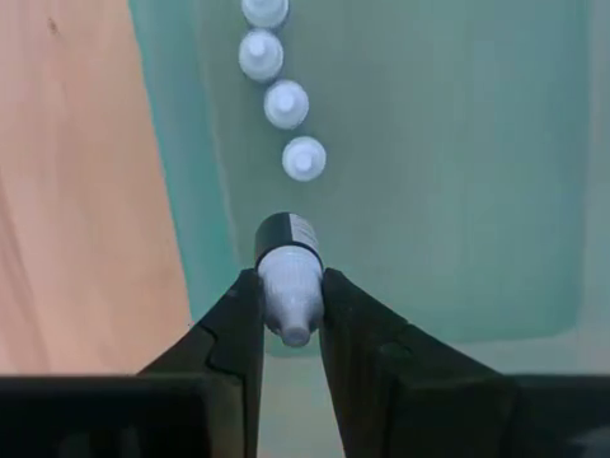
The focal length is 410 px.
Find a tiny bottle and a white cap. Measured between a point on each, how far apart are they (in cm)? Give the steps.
Tiny bottle: at (305, 153), depth ≈ 16.0 cm
White cap: at (285, 97), depth ≈ 15.3 cm
Difference in the image plane ≈ 2.1 cm
Depth difference = 16.0 - 15.3 = 0.7 cm
Total distance = sqrt(difference in the image plane^2 + depth difference^2) = sqrt(2.1^2 + 0.7^2) = 2.2 cm
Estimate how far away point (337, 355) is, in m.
0.086
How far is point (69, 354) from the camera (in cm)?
24.4
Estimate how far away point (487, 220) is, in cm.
19.6
